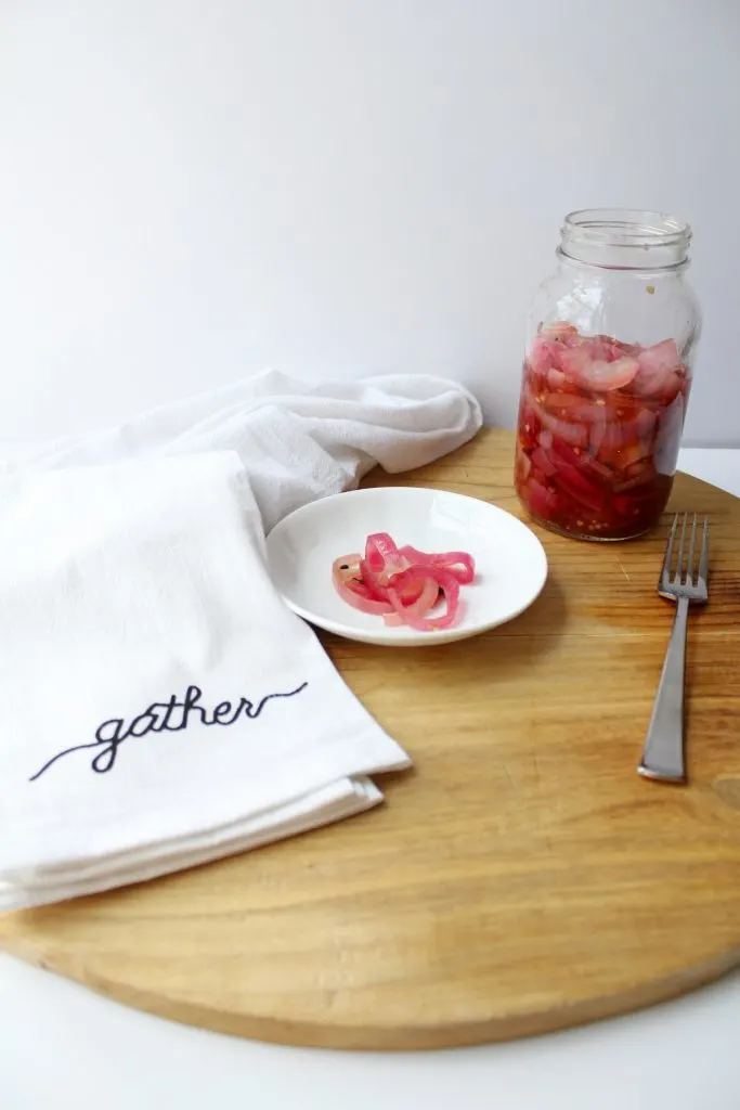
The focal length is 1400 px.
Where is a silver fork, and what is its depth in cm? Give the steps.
Position in the image: (675, 661)
Edge pixels: (659, 779), (695, 513)
Size in pixels = √((695 - 659)² + (779 - 513)²) = 268 px
Actual size ≈ 12.0 cm
Depth = focal length · actual size / size in pixels = 1400 · 12.0 / 268 = 62.7 cm
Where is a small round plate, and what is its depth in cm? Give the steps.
Position in the image: (420, 530)
Edge pixels: (268, 555), (545, 562)
Size in pixels = √((545 - 268)² + (562 - 555)²) = 277 px
Actual size ≈ 14.4 cm
Depth = focal length · actual size / size in pixels = 1400 · 14.4 / 277 = 72.8 cm
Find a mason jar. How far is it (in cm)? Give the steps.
Position in the image: (608, 375)
Edge pixels: (584, 538), (631, 211)
Size in pixels = √((631 - 584)² + (538 - 211)²) = 330 px
Actual size ≈ 17.2 cm
Depth = focal length · actual size / size in pixels = 1400 · 17.2 / 330 = 73.0 cm
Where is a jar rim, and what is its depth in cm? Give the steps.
Position in the image: (626, 236)
Edge pixels: (560, 233), (690, 240)
Size in pixels = √((690 - 560)² + (240 - 233)²) = 130 px
Actual size ≈ 6.7 cm
Depth = focal length · actual size / size in pixels = 1400 · 6.7 / 130 = 72.2 cm
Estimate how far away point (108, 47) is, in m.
0.784
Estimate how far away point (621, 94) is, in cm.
79.5
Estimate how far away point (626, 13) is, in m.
0.773
